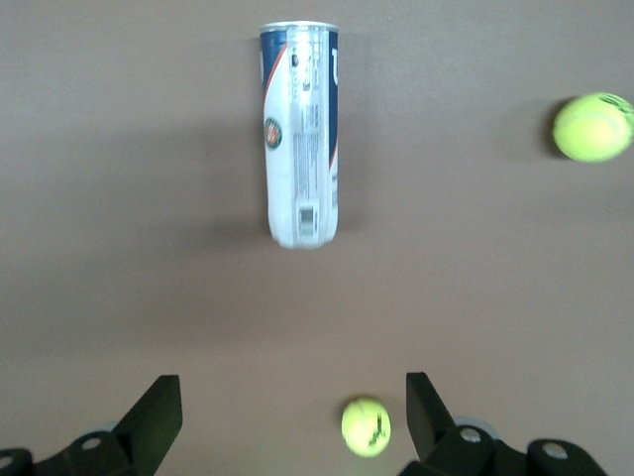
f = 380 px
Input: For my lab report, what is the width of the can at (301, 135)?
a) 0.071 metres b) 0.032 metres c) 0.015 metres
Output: a)
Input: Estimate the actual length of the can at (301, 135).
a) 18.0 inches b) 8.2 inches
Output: b)
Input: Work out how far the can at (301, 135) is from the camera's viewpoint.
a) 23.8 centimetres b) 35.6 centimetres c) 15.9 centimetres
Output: b)
